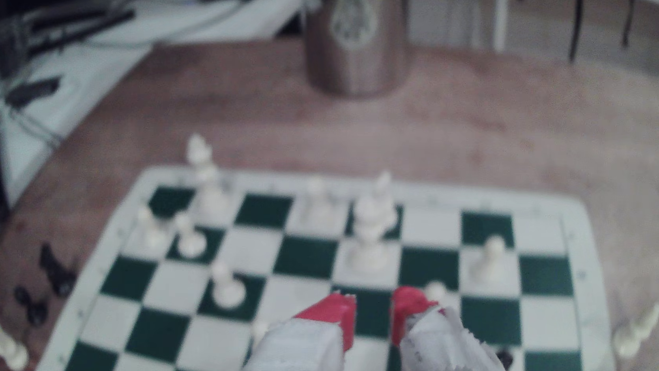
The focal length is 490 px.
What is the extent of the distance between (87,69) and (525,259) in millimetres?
585

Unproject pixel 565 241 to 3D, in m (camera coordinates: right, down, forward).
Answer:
(0.157, 0.036, 0.291)

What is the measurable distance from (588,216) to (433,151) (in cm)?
13.3

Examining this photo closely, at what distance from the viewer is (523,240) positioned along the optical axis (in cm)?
29.6

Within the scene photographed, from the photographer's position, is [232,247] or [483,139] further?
[483,139]

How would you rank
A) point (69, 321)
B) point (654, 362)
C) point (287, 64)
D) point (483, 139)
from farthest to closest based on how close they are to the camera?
point (287, 64) → point (483, 139) → point (69, 321) → point (654, 362)

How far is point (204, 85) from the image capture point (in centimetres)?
46.7

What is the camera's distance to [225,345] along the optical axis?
0.246 meters

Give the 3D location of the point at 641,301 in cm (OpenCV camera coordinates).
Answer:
(20.1, 7.3, 24.6)

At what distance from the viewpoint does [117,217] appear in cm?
32.3

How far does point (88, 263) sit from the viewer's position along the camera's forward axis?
0.952ft

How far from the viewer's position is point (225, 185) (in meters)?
0.346

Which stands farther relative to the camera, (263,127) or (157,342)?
(263,127)

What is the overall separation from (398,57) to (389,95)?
38 millimetres

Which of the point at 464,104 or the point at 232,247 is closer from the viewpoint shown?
the point at 232,247

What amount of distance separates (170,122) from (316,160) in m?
0.149

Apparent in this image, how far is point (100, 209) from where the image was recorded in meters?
0.333

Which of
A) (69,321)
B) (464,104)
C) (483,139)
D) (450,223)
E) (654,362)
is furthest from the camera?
(464,104)

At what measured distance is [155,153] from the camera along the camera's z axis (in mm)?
385

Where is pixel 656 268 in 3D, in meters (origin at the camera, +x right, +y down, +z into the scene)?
(0.228, 0.056, 0.264)

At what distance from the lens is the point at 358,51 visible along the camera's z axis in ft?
1.363

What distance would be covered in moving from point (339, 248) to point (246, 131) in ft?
0.502

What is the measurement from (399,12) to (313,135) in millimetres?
139
